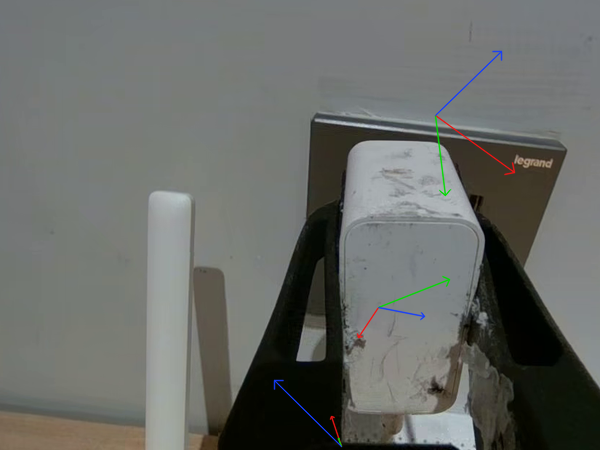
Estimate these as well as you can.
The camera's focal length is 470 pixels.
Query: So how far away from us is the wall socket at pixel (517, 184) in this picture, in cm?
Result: Approximately 17.5 cm.
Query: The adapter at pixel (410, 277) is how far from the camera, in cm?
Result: Approximately 9.9 cm.
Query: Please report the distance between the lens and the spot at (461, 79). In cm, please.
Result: Approximately 16.5 cm.
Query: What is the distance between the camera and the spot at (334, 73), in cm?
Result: Approximately 17.0 cm.
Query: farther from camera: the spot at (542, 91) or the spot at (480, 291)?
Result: The spot at (542, 91).
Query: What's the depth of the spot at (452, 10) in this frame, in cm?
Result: Approximately 15.4 cm.
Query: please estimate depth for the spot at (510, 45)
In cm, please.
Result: Approximately 15.7 cm.
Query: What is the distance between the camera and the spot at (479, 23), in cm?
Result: Approximately 15.5 cm.
